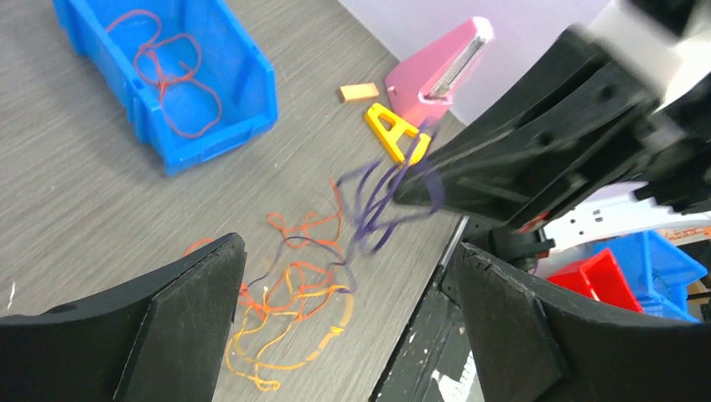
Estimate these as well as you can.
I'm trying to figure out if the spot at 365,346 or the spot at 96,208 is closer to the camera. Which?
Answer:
the spot at 96,208
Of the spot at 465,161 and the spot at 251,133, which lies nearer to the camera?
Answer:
the spot at 465,161
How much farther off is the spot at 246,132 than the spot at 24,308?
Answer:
122 millimeters
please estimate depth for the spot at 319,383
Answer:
440 millimeters
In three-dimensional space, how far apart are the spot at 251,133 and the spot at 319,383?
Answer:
325 millimeters
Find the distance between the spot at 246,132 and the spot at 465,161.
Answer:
344 millimeters
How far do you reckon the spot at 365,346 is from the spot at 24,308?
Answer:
370 millimeters
